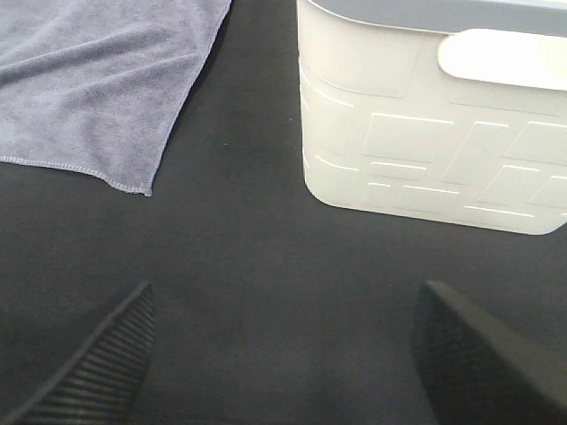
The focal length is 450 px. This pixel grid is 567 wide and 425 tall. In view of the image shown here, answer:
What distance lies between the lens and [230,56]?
473 mm

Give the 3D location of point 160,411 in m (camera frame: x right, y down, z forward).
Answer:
(-0.079, 0.128, 0.296)

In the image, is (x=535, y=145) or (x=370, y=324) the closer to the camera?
(x=535, y=145)

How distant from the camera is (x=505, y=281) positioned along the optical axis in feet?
1.125

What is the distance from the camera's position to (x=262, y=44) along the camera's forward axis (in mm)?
484

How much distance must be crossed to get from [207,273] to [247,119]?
0.161m

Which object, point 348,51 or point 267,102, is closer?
point 348,51

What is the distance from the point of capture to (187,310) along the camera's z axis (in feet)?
1.086

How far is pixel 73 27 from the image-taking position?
0.495 m

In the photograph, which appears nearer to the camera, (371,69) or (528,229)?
(371,69)

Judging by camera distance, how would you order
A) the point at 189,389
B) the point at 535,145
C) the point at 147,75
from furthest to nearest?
the point at 147,75
the point at 189,389
the point at 535,145

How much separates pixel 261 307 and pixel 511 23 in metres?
0.236

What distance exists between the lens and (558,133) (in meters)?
0.247

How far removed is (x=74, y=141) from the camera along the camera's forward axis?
41.2 centimetres

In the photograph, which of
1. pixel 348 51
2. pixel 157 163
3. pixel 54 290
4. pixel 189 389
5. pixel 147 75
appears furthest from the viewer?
pixel 147 75

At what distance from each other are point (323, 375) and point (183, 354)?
9.7 centimetres

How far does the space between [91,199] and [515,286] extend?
13.52 inches

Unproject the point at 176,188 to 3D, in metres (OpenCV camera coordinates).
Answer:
(-0.092, -0.021, 0.387)

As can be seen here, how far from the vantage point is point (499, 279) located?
1.128 ft

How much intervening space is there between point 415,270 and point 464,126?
0.429 ft

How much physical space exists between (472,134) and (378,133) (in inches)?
2.09

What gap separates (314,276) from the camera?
345 mm

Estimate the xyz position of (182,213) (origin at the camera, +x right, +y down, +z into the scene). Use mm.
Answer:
(-84, 1, 373)
